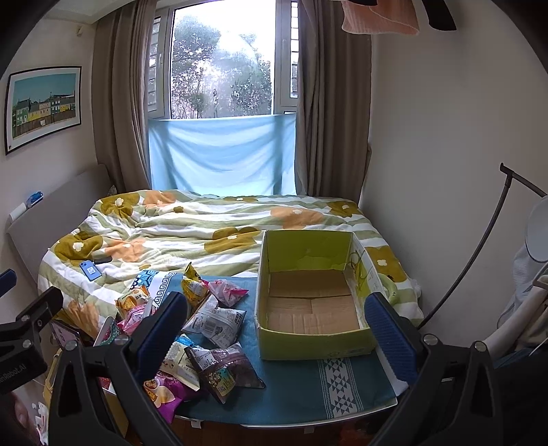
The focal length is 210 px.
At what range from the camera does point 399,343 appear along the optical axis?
0.231 ft

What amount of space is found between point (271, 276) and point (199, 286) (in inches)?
7.78

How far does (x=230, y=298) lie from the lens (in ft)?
1.539

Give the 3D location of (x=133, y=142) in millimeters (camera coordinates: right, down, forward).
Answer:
(-983, -630, 1140)

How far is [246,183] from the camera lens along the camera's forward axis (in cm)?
161.6

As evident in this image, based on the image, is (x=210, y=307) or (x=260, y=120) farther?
(x=260, y=120)

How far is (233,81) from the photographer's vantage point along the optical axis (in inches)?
47.32

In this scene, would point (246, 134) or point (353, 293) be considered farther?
point (246, 134)

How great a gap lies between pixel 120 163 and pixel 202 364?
153.7 centimetres

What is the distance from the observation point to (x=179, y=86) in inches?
45.98

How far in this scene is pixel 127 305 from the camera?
0.393 metres

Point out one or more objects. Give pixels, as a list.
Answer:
- window (223,65)

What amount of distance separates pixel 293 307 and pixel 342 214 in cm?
89.1

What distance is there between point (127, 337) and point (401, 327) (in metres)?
0.119

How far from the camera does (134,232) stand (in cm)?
101.1

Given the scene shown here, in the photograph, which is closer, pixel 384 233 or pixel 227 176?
pixel 384 233

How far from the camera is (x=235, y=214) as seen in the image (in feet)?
3.805

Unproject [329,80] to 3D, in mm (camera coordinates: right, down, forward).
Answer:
(346, -928, 1007)
